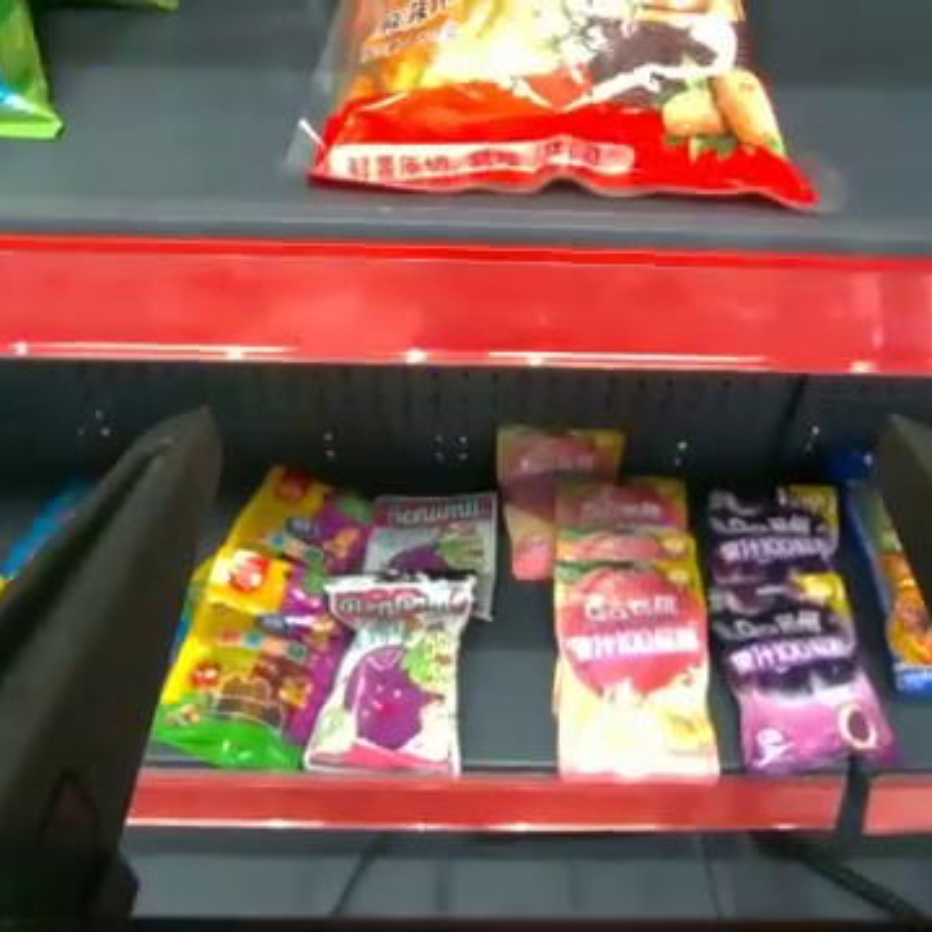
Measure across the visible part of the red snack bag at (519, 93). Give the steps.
Actual span ~ 15.3 cm
Endpoints: (334, 85), (771, 104)
Span in pixels = sqrt((771 - 334)**2 + (104 - 85)**2) = 437 px
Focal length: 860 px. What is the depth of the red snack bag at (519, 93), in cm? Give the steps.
Depth = focal length * actual span / span in pixels = 860 * 15.3 / 437 = 30.1 cm
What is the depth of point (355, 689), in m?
0.596
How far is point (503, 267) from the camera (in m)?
0.279
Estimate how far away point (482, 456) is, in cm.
75.7
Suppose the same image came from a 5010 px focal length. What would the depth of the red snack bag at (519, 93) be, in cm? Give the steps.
Depth = focal length * actual span / span in pixels = 5010 * 15.3 / 437 = 175.4 cm
